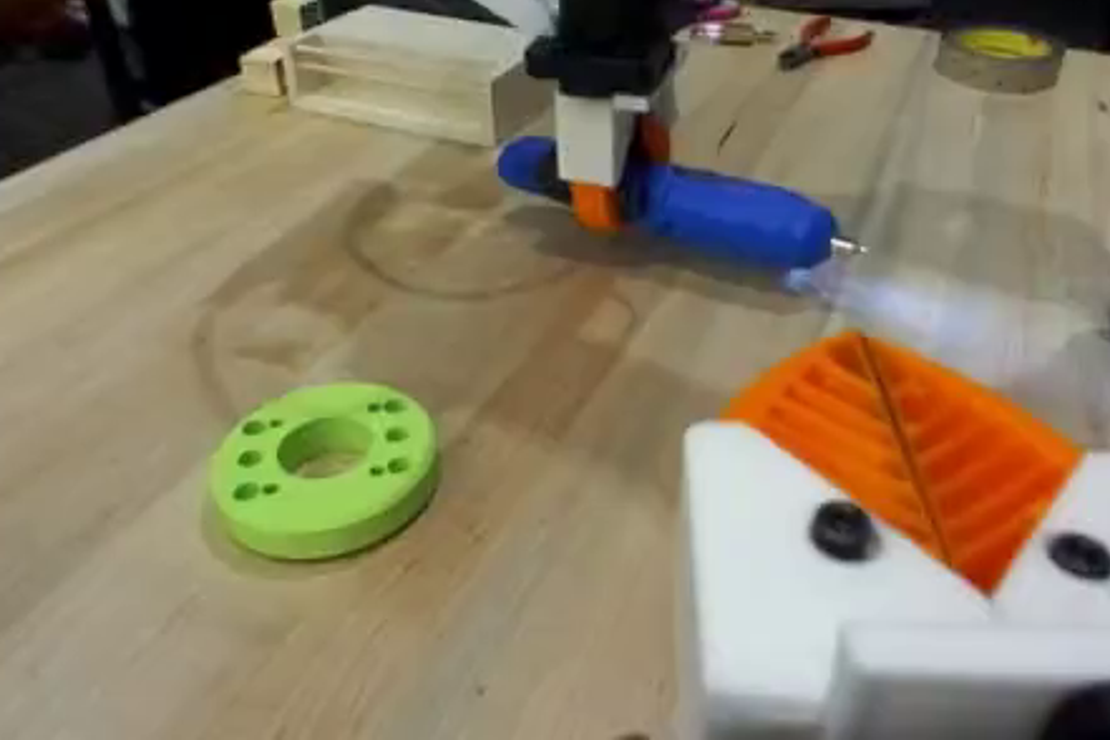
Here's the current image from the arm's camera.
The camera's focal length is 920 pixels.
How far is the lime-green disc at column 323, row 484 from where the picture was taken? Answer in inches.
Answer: 14.1 inches
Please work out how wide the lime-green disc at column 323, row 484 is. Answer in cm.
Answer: 8.6 centimetres
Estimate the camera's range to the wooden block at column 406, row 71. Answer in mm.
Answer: 689 millimetres
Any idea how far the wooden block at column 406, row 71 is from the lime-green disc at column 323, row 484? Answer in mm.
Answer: 414 millimetres
